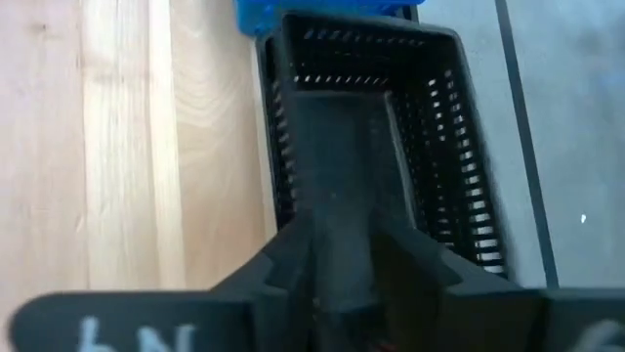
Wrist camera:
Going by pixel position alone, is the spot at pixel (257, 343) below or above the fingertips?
Below
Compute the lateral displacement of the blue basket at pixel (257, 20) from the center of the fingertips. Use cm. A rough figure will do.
Left 4 cm
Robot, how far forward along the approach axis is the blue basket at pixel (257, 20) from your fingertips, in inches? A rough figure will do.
Roughly 4 in
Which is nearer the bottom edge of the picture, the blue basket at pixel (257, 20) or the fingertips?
The fingertips
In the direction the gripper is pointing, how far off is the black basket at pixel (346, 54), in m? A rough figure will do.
Roughly 0.10 m
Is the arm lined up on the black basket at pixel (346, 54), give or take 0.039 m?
No
